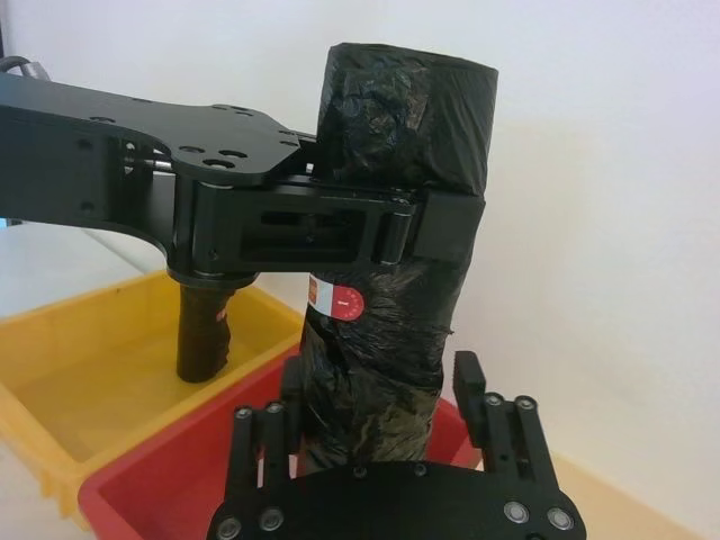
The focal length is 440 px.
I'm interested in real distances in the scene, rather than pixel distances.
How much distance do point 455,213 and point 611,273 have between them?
0.769 feet

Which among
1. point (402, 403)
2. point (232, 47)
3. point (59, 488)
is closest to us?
point (402, 403)

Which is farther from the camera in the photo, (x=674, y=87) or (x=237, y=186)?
(x=674, y=87)

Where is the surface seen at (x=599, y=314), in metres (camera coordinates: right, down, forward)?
(0.170, 0.031, 0.315)

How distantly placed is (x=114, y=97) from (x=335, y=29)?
0.29m

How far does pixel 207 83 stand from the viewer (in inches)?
17.84

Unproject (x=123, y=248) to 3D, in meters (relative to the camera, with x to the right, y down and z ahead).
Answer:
(-0.321, -0.030, 0.592)

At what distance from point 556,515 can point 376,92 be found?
10.1 cm

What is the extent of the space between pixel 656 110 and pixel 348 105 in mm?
236

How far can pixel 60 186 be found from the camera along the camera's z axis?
4.36 inches

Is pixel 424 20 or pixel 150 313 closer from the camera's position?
pixel 424 20

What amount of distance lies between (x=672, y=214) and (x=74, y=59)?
68.9cm

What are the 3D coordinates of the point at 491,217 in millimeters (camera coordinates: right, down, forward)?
(99, -40, 338)

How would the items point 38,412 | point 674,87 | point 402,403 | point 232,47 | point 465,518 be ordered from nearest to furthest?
1. point 465,518
2. point 402,403
3. point 674,87
4. point 38,412
5. point 232,47

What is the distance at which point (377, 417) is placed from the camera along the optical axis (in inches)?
5.46

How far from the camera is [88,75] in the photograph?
567 millimetres

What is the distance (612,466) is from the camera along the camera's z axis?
0.34 meters

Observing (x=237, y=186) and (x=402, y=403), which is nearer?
(x=237, y=186)

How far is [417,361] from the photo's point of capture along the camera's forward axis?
136mm

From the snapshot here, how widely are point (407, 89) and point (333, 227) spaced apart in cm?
3.8

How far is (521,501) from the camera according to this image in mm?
90

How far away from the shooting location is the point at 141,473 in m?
0.28

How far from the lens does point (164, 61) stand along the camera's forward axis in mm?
480
